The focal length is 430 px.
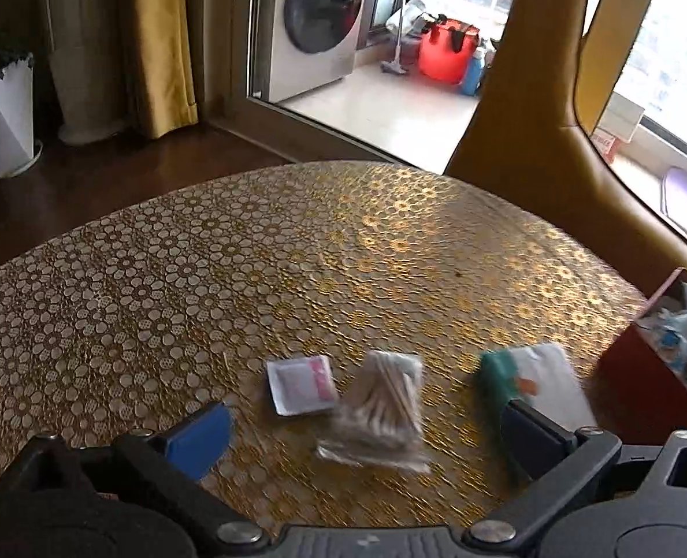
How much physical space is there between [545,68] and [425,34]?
1.720 metres

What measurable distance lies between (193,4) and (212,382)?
132.4 cm

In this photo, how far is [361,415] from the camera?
11.71 inches

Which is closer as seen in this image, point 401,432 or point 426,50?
point 401,432

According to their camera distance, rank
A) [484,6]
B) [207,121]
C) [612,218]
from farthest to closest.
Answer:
[484,6] → [207,121] → [612,218]

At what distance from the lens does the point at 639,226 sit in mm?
633

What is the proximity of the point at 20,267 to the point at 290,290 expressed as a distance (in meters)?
0.299

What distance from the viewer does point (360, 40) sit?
199.2 centimetres

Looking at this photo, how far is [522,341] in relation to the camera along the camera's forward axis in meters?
0.385

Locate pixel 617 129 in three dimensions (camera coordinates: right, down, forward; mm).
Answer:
(1351, -771, 1751)

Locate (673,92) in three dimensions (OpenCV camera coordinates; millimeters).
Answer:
(1754, -1045, 1657)

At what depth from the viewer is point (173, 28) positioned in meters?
1.135

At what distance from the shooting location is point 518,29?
1.977ft

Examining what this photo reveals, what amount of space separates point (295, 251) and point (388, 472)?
228 millimetres

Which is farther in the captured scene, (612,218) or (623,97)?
(623,97)

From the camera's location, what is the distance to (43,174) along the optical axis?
3.978ft

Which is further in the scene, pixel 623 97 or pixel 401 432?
pixel 623 97

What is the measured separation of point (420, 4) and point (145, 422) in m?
2.513

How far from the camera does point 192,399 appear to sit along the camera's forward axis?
0.309 metres

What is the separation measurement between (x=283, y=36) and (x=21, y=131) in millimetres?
1034

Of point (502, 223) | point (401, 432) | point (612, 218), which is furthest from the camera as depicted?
point (612, 218)

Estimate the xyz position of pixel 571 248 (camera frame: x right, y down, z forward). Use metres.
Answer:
(0.285, -0.041, 0.490)

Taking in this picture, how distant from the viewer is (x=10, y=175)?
117.8cm
